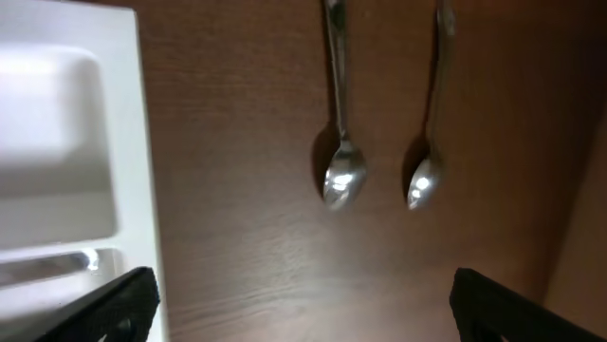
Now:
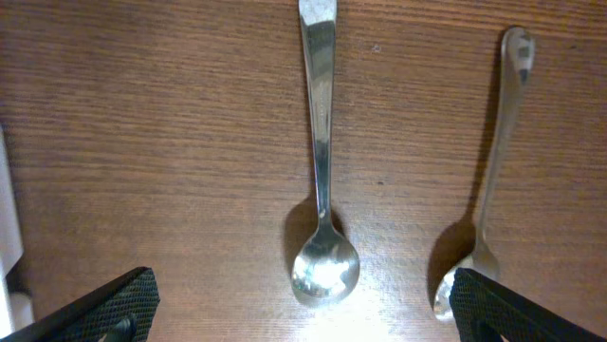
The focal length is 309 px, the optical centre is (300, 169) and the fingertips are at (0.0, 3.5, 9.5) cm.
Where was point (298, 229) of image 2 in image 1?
[322, 150]
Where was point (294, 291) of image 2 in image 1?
[322, 198]
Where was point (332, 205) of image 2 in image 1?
[344, 130]
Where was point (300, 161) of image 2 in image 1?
[322, 98]
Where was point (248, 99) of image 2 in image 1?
[287, 52]
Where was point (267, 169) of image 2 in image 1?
[301, 105]
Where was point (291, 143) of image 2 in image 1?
[317, 85]
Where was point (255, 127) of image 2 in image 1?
[292, 74]
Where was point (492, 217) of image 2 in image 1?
[437, 131]
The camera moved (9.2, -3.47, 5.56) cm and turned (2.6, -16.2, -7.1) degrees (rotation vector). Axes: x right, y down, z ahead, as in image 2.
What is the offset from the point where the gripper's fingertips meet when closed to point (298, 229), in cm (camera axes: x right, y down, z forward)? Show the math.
In image 1: (322, 150)
Lens distortion: small
Corrected for the turn = (322, 150) rotated by (-2.6, 16.2, 7.1) degrees = (415, 172)
Disparity in x = 415 - 298 = 117 px
Pixels from centre = 415 - 300 = 115 px
Depth = (focal length * move right - pixels from centre * move ahead) / disparity = (309 * 9.2 - 115 * 5.56) / 117 = (2842.8 - 639.4) / 117 = 2203.4 / 117 = 18.8 cm
Right of the camera = (x - centre x) * depth / focal length = (298 - 300) * 18.8 / 309 = -0.1 cm
Down from the camera = (y - centre y) * depth / focal length = (229 - 169) * 18.8 / 309 = 3.7 cm
From the fingertips = (right, down, depth) - fingertips = (-0.1, 3.7, 18.8) - (0.0, 3.5, 9.5) = (-0.1, 0.2, 9.3) cm
Is that point where the fingertips would close? no
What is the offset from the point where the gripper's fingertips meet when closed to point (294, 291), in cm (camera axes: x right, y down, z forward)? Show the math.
In image 1: (322, 198)
Lens distortion: small
Corrected for the turn = (322, 198) rotated by (-2.6, 16.2, 7.1) degrees = (409, 223)
Disparity in x = 409 - 294 = 115 px
Pixels from centre = 409 - 300 = 109 px
Depth = (focal length * move right - pixels from centre * move ahead) / disparity = (309 * 9.2 - 109 * 5.56) / 115 = (2842.8 - 606.04) / 115 = 2236.76 / 115 = 19.5 cm
Right of the camera = (x - centre x) * depth / focal length = (294 - 300) * 19.5 / 309 = -0.4 cm
Down from the camera = (y - centre y) * depth / focal length = (291 - 169) * 19.5 / 309 = 7.7 cm
From the fingertips = (right, down, depth) - fingertips = (-0.4, 7.7, 19.5) - (0.0, 3.5, 9.5) = (-0.4, 4.2, 10.0) cm
Is that point where the fingertips would close? no
